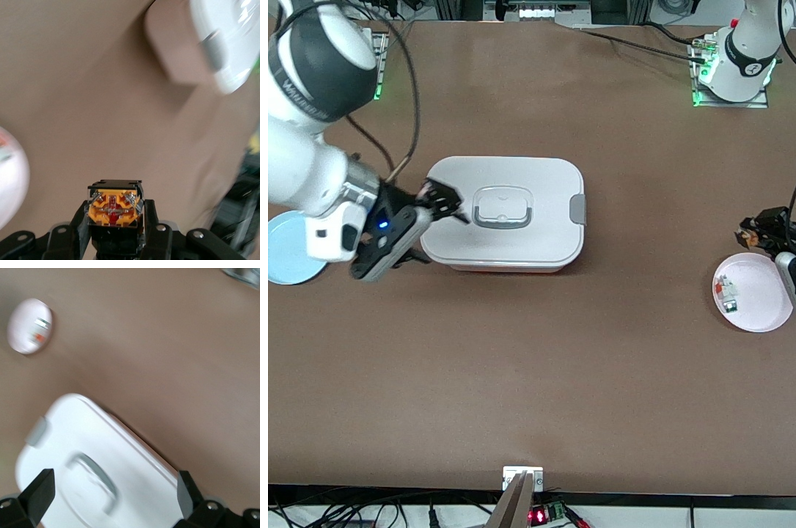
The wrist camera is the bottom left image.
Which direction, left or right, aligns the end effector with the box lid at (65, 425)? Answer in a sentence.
Measured against the claw, the box lid at (65, 425) lies left.
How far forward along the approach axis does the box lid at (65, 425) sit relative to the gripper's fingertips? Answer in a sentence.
Along where the gripper points, the separation between its tips and the box lid at (65, 425) is 0.239 m.
